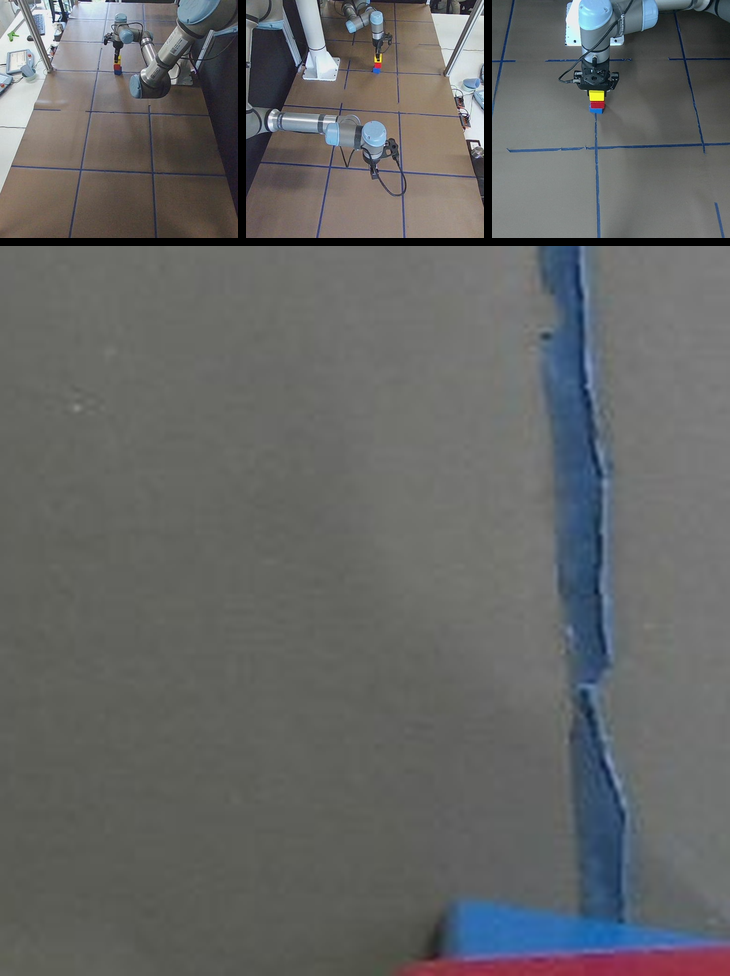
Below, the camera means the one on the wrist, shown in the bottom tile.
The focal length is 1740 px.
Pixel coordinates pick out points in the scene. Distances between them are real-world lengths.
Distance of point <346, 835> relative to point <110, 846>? The 3D distance between point <110, 846> and point <346, 835> comes to 3.7 cm.
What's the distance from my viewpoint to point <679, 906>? Looking through the camera, point <679, 906> is about 27.9 cm away.
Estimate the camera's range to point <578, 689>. Point <578, 689> has a depth from the camera of 27.9 cm.
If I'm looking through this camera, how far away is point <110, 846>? In this image, the depth of point <110, 846> is roughly 28.1 cm.
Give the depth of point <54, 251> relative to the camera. In camera coordinates, point <54, 251> has a depth of 28.0 cm.
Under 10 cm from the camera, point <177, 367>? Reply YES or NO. NO
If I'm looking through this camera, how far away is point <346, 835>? From the look of it, point <346, 835> is 28.0 cm from the camera.
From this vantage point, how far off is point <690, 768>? From the viewpoint of this photo, point <690, 768> is 27.8 cm away.
